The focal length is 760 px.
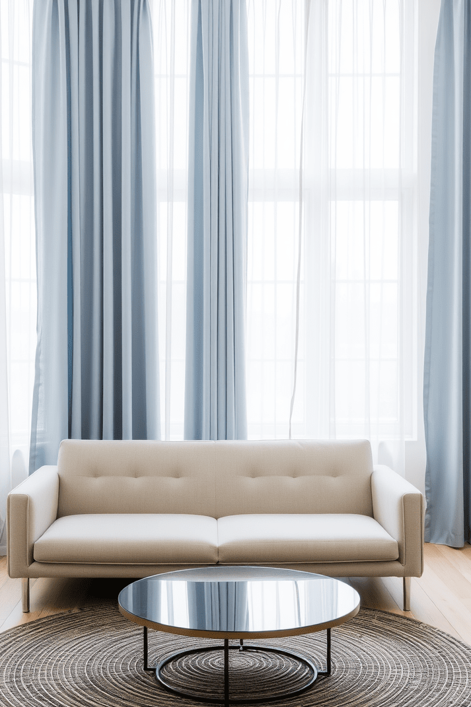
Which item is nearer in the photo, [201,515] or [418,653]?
[418,653]

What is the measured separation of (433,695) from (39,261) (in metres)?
2.80

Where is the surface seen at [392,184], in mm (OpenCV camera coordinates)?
(880, -950, 4296)

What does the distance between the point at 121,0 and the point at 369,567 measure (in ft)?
10.5

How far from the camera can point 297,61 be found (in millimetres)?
4226

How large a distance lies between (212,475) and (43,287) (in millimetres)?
1374

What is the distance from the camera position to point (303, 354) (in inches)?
169

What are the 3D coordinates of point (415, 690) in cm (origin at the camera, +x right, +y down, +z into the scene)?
(57, 107, 241)

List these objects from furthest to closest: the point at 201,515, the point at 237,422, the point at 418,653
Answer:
the point at 237,422 > the point at 201,515 > the point at 418,653

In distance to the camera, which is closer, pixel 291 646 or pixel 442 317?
pixel 291 646

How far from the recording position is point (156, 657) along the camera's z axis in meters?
2.67

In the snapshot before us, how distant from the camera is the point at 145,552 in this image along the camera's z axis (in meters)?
3.04

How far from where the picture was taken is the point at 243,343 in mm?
4144

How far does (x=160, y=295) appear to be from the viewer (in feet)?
13.8

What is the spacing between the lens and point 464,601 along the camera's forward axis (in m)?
3.30

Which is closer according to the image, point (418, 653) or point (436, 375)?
point (418, 653)

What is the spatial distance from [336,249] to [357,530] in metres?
1.72

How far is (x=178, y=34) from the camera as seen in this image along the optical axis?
421cm

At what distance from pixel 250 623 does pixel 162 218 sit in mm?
2549

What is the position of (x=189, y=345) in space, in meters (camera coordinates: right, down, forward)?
(-0.25, -0.04, 4.14)

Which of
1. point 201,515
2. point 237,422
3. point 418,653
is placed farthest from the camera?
point 237,422

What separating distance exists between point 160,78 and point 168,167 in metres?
0.50

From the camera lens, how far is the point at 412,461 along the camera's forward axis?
14.3 ft
